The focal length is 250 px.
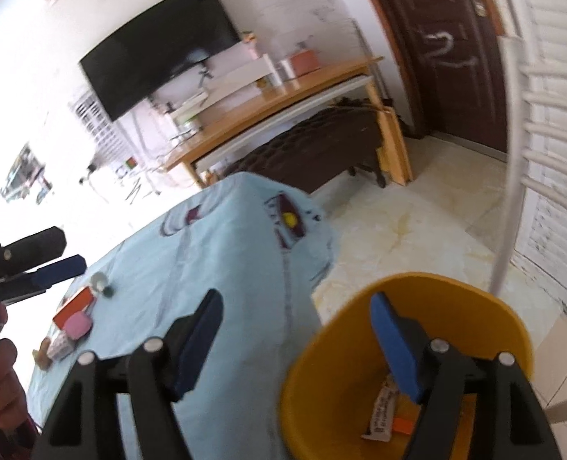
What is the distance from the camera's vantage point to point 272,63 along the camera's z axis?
137.6cm

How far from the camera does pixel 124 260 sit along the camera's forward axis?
350mm

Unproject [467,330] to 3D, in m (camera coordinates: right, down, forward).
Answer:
(0.210, 0.116, 0.217)

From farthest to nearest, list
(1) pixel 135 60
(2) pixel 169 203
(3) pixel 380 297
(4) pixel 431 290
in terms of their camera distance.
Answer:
1. (2) pixel 169 203
2. (1) pixel 135 60
3. (4) pixel 431 290
4. (3) pixel 380 297

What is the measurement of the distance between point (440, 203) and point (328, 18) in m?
1.489

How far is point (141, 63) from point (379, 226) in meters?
1.679

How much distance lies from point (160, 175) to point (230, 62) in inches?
34.24

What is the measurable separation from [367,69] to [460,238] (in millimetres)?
909

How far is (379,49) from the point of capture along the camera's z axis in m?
1.386

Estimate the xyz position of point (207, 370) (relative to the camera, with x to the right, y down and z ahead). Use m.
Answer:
(-0.049, 0.088, 0.137)

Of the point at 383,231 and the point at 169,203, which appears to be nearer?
the point at 383,231

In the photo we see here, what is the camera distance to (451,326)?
0.791 ft

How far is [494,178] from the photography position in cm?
100.5

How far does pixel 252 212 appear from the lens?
309 millimetres

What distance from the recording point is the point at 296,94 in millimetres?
973

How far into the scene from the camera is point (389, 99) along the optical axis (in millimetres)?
1637

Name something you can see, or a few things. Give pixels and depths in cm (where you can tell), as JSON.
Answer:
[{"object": "printed wrapper", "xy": [382, 414], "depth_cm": 27.4}, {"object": "wooden desk", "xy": [276, 98], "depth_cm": 101.4}, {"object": "table", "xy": [226, 262], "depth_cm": 21.8}, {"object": "wall TV", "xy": [157, 45], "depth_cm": 108.0}, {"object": "yellow bin", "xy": [333, 369]}, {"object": "orange scrap", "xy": [403, 424]}]

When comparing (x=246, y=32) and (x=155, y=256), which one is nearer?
(x=155, y=256)
